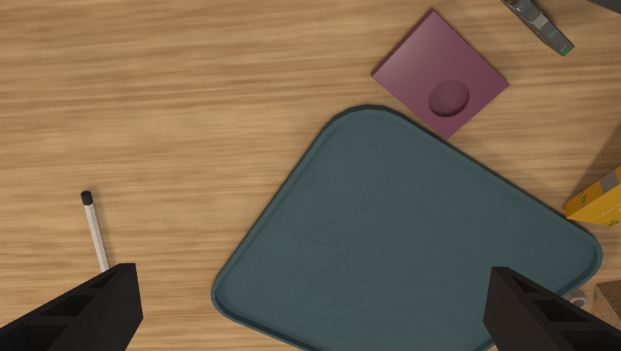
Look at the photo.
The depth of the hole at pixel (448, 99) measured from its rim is 0.6 centimetres.
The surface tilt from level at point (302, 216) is 0°.
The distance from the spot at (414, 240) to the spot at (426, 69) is 17.0 centimetres.
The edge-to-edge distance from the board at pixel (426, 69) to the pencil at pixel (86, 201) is 27.2 centimetres.
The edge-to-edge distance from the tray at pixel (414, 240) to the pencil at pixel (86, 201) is 10.6 centimetres.
